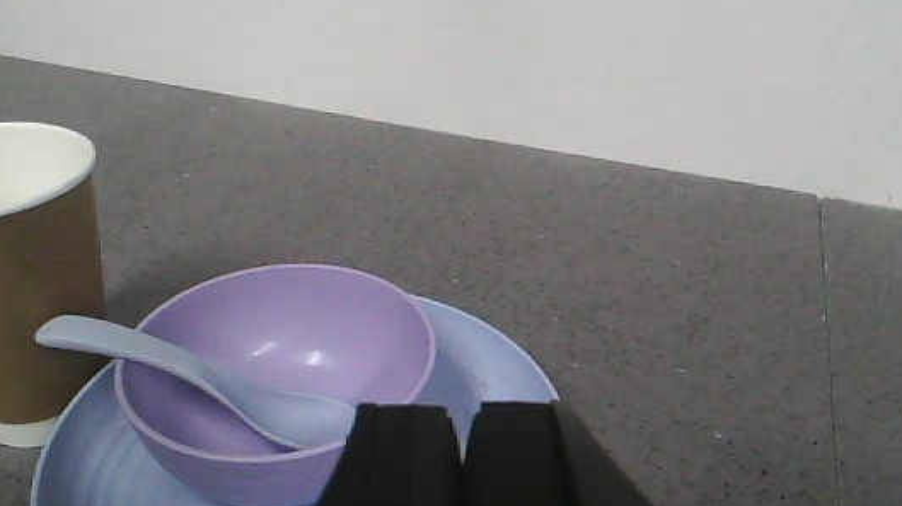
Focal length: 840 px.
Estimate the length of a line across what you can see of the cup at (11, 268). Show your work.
Physical size ≈ 14.8 cm
Opposite edges: (11, 123), (11, 445)
Size in pixels = 445 − 123 = 322 px
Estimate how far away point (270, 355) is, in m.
0.420
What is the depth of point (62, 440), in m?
0.363
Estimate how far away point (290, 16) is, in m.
0.721
